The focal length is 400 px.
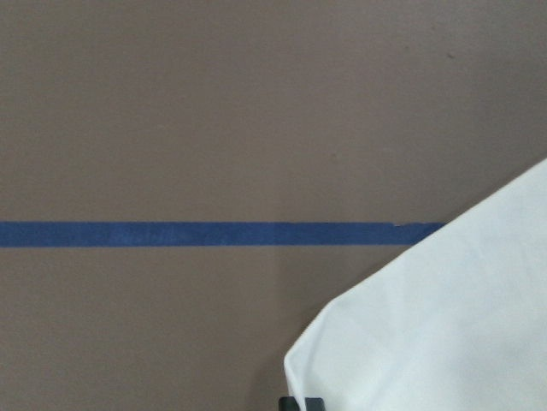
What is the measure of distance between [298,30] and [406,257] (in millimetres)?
108

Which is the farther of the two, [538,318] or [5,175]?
[538,318]

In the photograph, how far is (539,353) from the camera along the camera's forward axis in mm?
184

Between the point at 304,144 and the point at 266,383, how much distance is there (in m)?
0.103

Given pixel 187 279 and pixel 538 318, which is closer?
pixel 187 279

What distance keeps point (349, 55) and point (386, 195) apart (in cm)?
6.3

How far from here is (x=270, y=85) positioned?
16.7 cm

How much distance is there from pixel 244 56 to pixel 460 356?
16.2 centimetres

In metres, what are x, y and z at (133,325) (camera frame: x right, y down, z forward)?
(-0.056, 0.047, 0.160)

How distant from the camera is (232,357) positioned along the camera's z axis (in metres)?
0.166

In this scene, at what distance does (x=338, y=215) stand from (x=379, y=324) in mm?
50

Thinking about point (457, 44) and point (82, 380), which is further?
point (457, 44)

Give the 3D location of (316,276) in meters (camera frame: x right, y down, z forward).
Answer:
(0.018, 0.030, 0.171)

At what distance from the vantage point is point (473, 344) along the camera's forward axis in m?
0.179

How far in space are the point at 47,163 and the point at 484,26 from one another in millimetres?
197

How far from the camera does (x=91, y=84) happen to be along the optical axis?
0.157 meters

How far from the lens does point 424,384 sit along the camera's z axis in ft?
0.576

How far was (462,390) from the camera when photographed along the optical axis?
0.179m

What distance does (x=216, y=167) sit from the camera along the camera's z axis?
164mm

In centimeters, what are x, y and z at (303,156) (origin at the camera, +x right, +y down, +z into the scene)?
(1.3, -2.2, 16.9)

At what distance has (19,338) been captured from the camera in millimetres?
154
